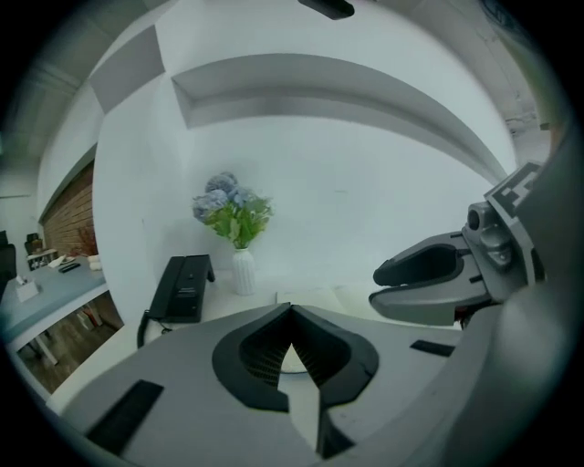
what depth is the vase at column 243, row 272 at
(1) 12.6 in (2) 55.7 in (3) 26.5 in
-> 1
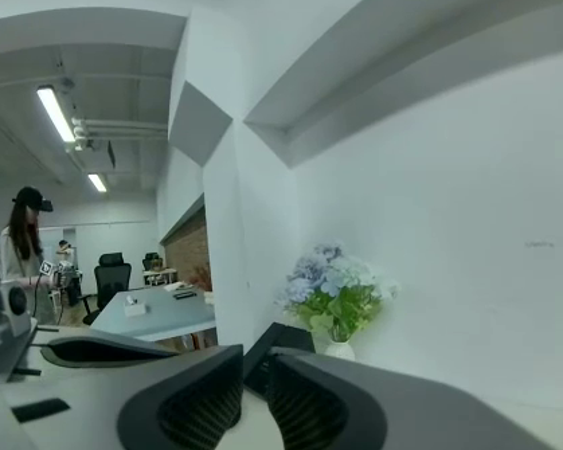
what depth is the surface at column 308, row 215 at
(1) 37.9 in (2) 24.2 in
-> 2
